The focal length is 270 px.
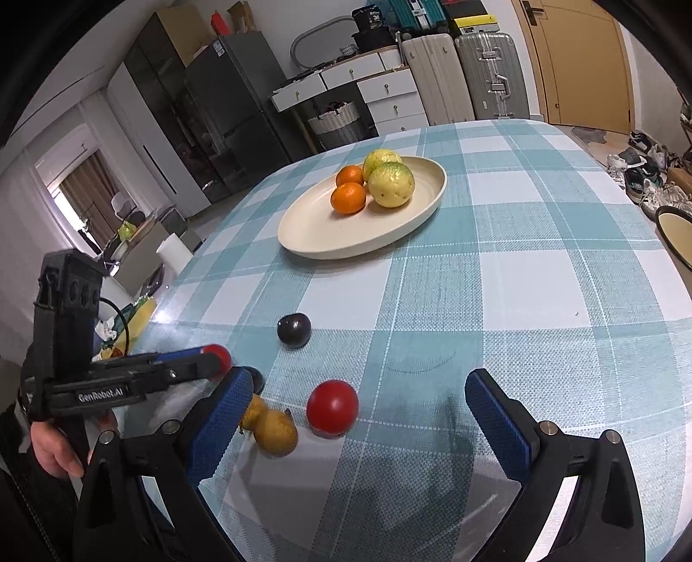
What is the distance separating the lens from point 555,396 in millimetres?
112

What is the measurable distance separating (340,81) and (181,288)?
1.704 metres

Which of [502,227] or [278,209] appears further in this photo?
[278,209]

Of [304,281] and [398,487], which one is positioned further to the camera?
[304,281]

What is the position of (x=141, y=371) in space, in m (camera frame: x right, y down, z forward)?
(-0.126, 0.042, 0.112)

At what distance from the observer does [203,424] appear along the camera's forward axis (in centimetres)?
6.7

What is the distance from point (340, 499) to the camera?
0.120 metres

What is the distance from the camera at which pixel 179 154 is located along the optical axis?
2.131 metres

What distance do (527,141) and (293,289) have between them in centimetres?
42.7

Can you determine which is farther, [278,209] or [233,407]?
[278,209]

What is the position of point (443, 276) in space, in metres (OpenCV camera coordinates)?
(0.067, -0.018, 0.201)

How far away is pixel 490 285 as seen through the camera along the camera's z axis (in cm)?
17.8

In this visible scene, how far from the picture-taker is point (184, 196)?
8.593 ft

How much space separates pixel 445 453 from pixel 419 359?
0.063m

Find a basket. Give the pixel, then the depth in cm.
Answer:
(333, 121), 154.9 cm

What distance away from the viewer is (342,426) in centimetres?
13.6

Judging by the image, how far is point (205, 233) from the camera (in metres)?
2.183

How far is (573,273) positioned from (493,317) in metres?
0.080

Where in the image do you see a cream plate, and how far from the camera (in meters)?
(312, 234), 0.307 meters
